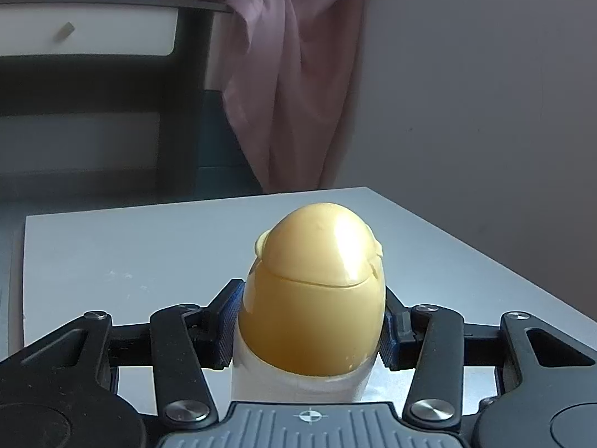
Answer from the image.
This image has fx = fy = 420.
When adding a border on one side to centre the white drawer @ (13,29), which side gets the border, right or left?
left
Of the two sideways gaps around the white drawer @ (13,29), is the gap to the left border the smaller one?
yes
